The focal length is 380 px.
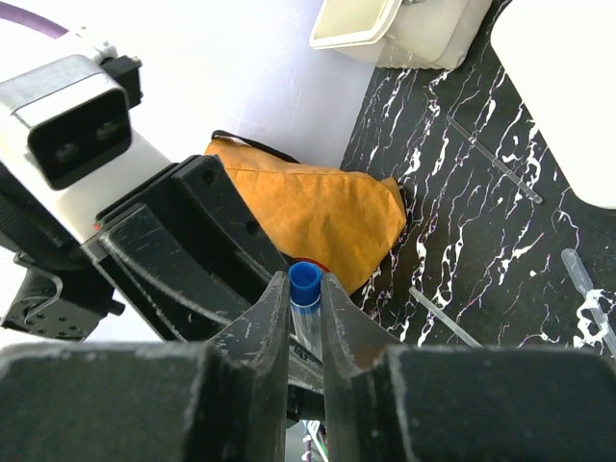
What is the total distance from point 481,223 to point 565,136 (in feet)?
0.383

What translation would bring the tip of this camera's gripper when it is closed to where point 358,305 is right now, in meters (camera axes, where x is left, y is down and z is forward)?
(-0.074, 0.090, 0.437)

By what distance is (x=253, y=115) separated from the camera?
2.394 ft

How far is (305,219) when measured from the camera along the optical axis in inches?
19.36

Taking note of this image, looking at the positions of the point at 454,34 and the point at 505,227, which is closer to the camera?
the point at 505,227

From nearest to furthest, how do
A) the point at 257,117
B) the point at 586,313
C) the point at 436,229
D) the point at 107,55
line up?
the point at 107,55 → the point at 586,313 → the point at 436,229 → the point at 257,117

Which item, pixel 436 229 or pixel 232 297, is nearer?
pixel 232 297

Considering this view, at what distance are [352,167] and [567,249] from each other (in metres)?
0.445

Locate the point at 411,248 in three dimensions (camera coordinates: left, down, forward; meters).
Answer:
(-0.135, 0.019, 0.510)

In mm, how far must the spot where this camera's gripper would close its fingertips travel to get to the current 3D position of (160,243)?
67

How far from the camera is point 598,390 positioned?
0.104ft

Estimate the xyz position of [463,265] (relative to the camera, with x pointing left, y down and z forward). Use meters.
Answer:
(-0.171, 0.034, 0.424)

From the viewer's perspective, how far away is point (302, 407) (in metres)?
0.516

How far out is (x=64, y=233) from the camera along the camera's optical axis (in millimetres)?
217

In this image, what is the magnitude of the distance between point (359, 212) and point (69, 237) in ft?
1.202

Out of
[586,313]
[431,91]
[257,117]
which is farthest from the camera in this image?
[257,117]

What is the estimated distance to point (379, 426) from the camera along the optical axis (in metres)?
0.045

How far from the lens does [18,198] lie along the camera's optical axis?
19.6 centimetres

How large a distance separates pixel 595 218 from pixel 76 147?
371 mm

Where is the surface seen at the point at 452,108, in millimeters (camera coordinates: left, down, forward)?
(-192, -173, 510)

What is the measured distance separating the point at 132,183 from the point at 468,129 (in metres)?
0.421

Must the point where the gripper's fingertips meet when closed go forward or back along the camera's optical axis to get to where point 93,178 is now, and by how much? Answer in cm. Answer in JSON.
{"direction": "forward", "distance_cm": 2.5}

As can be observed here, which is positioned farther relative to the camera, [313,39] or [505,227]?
[313,39]

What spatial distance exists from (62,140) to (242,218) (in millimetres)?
80

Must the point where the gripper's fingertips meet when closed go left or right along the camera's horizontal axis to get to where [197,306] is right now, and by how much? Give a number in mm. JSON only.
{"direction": "left", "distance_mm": 47}

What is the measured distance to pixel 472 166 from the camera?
0.450 m

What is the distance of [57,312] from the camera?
255 millimetres
